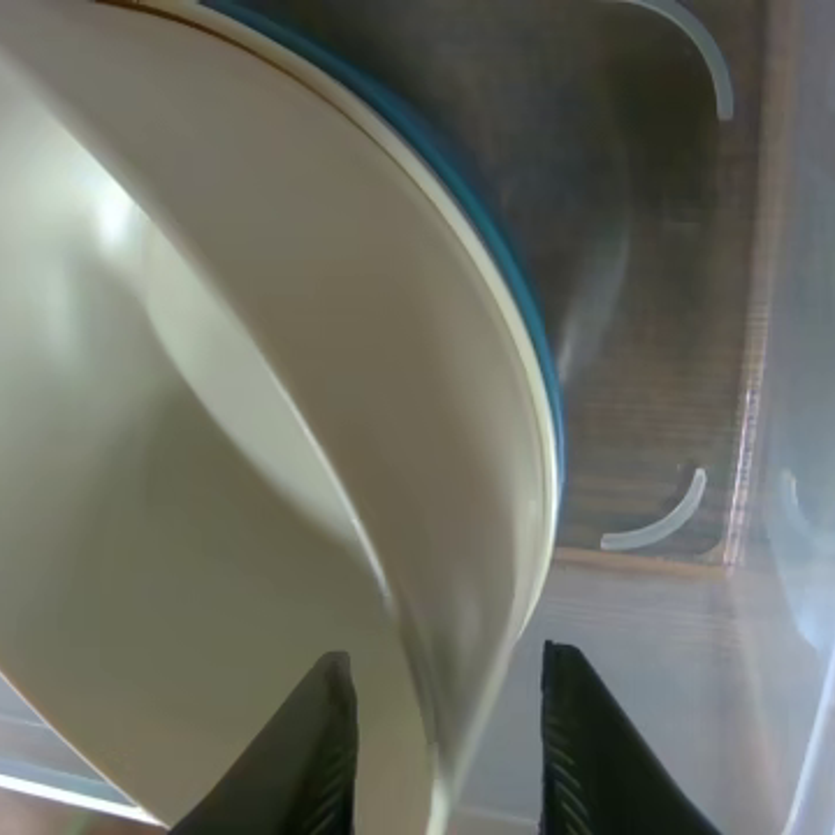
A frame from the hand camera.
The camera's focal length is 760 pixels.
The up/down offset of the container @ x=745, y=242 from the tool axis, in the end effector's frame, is 35 millimetres up.
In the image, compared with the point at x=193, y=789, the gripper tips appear higher.
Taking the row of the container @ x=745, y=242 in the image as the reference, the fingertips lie below it.
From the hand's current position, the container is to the right.
